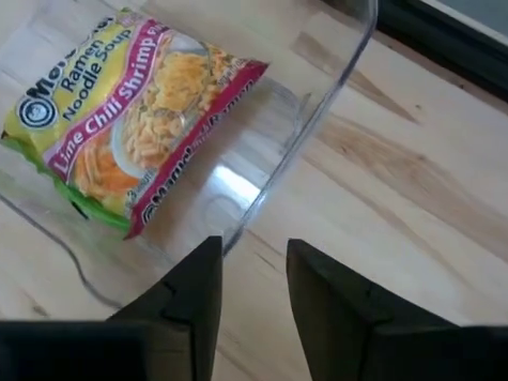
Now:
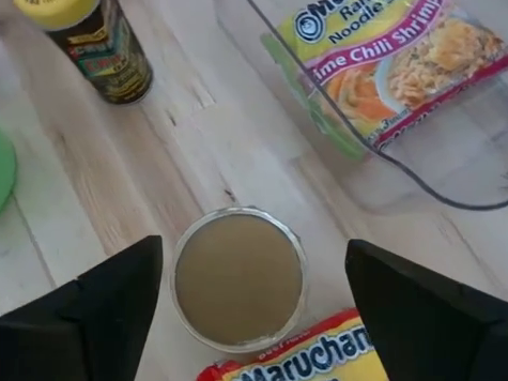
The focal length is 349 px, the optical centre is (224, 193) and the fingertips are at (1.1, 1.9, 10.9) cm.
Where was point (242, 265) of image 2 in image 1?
out of view
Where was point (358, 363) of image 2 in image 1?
out of view
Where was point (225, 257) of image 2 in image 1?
out of view
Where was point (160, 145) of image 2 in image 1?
out of view
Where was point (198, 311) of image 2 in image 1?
out of view
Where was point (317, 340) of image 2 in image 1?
out of view
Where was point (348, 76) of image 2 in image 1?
[87, 153]
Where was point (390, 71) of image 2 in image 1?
[124, 133]
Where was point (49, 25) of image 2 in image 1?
out of view
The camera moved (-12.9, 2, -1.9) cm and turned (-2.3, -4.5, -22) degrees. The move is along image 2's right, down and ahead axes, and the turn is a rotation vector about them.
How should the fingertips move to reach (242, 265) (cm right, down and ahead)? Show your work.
In image 1: out of view, so can't triangulate
Depth ≈ 14.4 cm
Right of the camera = (x - centre x) * depth / focal length = (242 - 224) * 14.4 / 349 = 0.7 cm
Down from the camera = (y - centre y) * depth / focal length = (265 - 193) * 14.4 / 349 = 3.0 cm
Offset = (right, down, depth) - fingertips = (0.7, 3.0, 14.4) - (1.1, 1.9, 10.9) = (-0.4, 1.1, 3.5) cm
Is that point where the fingertips would close? no
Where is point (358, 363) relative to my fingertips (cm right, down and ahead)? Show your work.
In image 1: out of view, so can't triangulate
Depth ≈ 19.4 cm
Right of the camera = (x - centre x) * depth / focal length = (358 - 224) * 19.4 / 349 = 7.4 cm
Down from the camera = (y - centre y) * depth / focal length = (363 - 193) * 19.4 / 349 = 9.4 cm
Offset = (right, down, depth) - fingertips = (7.4, 9.4, 19.4) - (1.1, 1.9, 10.9) = (6.3, 7.5, 8.5) cm
Is that point where the fingertips would close? no
